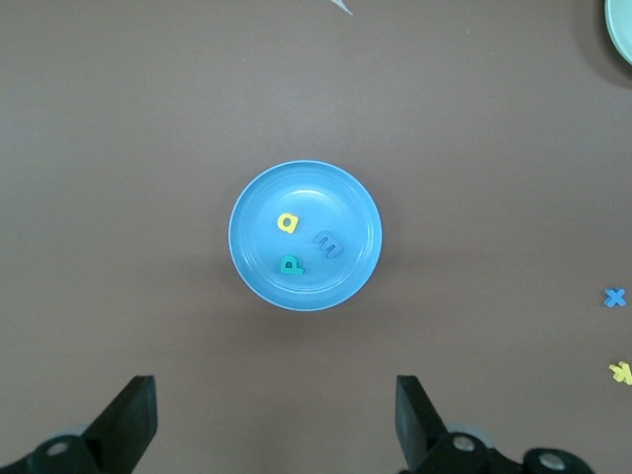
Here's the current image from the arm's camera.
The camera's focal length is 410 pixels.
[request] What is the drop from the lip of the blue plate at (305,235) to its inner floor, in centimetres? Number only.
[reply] 1.8
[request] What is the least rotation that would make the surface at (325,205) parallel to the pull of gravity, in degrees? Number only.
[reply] 88
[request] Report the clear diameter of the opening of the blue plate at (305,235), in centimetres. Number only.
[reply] 18.6
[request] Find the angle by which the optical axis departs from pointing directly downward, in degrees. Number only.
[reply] 9
